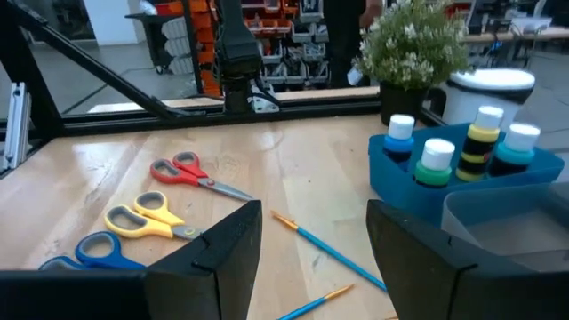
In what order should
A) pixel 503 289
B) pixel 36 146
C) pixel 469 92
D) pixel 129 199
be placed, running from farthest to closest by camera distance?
pixel 469 92 > pixel 36 146 > pixel 129 199 > pixel 503 289

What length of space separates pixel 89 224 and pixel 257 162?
23.5 centimetres

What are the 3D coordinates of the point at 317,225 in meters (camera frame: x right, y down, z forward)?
(0.037, 0.072, 0.334)

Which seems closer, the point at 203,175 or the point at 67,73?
the point at 203,175

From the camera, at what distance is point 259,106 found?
1.982 feet

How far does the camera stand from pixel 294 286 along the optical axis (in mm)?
264

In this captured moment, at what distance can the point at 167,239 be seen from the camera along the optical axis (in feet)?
1.042

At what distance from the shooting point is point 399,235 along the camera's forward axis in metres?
0.081

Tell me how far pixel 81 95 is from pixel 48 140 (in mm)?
3115

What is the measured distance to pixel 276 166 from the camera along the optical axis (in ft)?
1.466

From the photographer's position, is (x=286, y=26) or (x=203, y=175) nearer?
(x=203, y=175)

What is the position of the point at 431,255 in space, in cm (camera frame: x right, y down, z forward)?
(3.4, 2.1, 6.6)

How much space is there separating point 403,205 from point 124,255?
0.303 m

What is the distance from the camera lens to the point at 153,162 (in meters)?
0.445

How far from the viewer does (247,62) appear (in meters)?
0.520

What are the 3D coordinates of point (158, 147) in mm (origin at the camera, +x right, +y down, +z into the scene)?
(-227, -28, 511)

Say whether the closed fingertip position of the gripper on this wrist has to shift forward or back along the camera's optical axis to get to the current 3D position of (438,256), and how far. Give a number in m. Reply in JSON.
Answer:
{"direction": "back", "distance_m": 0.045}

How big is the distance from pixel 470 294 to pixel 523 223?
358mm

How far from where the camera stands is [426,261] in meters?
0.069

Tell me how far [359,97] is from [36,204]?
1.967 ft

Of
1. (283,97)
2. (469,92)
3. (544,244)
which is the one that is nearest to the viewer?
(544,244)

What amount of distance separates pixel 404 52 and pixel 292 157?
24.1 centimetres

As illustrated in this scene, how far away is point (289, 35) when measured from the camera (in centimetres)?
204.6

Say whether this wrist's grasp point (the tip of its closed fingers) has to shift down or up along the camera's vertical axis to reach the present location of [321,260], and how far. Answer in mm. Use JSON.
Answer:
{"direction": "down", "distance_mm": 80}

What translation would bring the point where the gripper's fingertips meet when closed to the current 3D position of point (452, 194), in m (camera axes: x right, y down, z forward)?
(0.130, 0.008, 0.132)

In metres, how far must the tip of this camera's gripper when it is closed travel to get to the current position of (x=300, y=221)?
0.235

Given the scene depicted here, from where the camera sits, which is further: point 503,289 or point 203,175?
point 203,175
